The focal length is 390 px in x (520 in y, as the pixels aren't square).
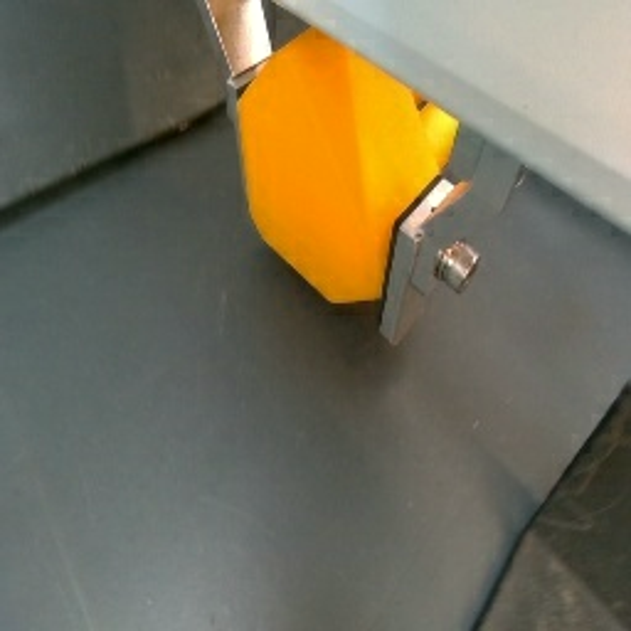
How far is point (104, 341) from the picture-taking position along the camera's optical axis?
0.471ft

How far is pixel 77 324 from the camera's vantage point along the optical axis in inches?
5.79

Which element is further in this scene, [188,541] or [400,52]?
[188,541]

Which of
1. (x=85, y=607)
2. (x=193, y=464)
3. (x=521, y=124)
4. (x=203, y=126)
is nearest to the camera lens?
(x=521, y=124)

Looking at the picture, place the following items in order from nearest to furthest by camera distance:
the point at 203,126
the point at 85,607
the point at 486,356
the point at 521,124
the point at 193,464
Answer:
the point at 521,124, the point at 85,607, the point at 193,464, the point at 486,356, the point at 203,126

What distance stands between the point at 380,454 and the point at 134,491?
0.078m

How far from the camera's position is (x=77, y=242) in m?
0.169

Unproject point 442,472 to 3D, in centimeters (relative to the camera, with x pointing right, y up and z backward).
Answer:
(4.3, -3.8, -12.4)

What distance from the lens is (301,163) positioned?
122 mm

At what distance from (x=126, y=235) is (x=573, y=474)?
7.04 inches

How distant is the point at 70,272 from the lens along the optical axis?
0.525 ft

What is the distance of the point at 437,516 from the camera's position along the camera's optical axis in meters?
0.117

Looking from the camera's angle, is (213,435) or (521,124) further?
(213,435)

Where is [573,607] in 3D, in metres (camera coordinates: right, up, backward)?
(0.069, -0.057, -0.100)

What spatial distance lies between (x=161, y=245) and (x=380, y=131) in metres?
0.103

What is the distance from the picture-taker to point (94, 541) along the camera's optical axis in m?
0.110

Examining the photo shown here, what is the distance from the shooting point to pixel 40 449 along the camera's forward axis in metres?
0.122

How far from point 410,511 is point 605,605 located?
5.1 cm

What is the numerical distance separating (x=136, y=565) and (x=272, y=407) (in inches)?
2.08

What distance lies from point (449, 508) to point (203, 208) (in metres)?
0.141

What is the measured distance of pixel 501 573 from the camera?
11.0cm

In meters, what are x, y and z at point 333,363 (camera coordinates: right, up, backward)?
(0.010, -0.013, -0.143)

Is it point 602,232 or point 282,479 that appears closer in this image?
point 282,479
